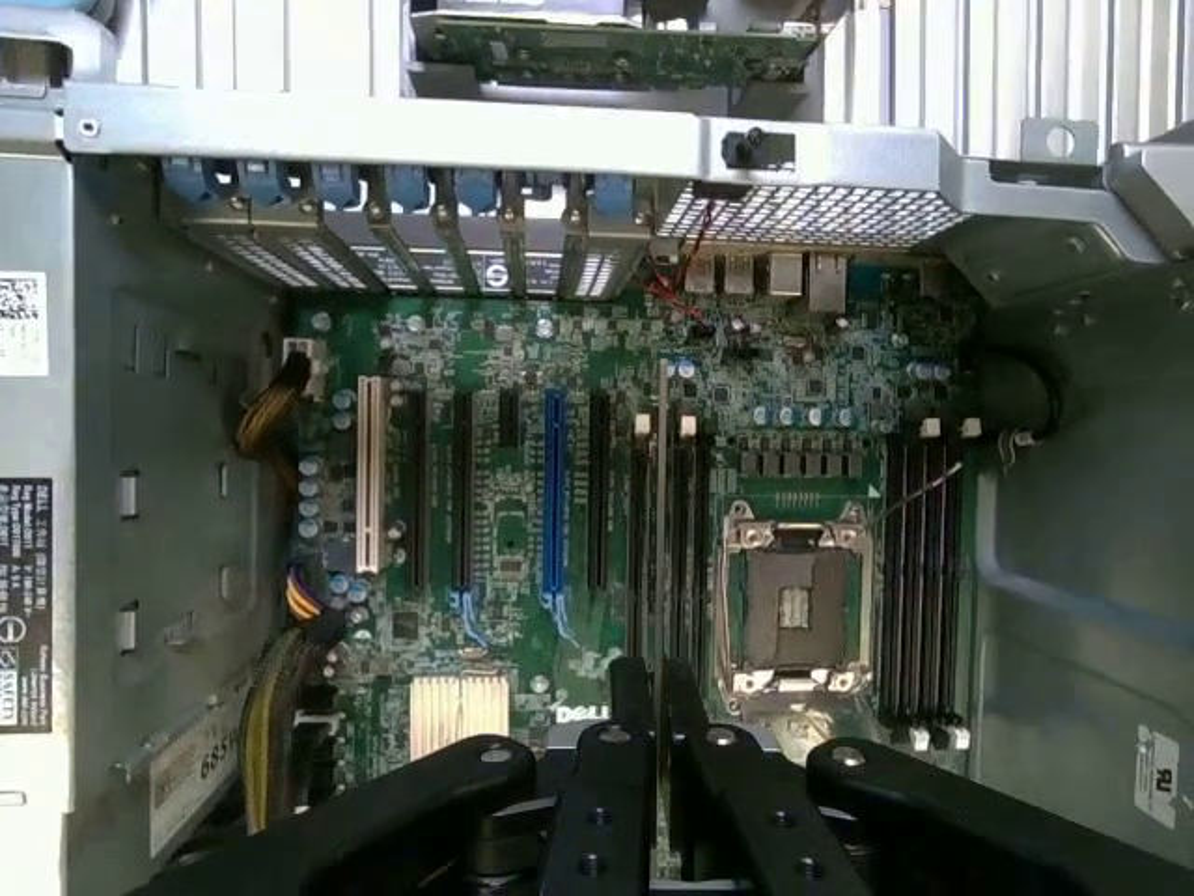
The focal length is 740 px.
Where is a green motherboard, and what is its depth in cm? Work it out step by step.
Position in the image: (519, 551)
Edges: (294, 542), (883, 508)
Size in pixels = √((883 − 294)² + (542 − 508)²) = 590 px
Real size ≈ 27.6 cm
Distance from the camera = focal length × real size ÷ size in pixels = 740 × 27.6 ÷ 590 = 34.6 cm
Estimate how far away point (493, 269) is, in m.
0.28
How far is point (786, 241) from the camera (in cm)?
30.9
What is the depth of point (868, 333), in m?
0.35
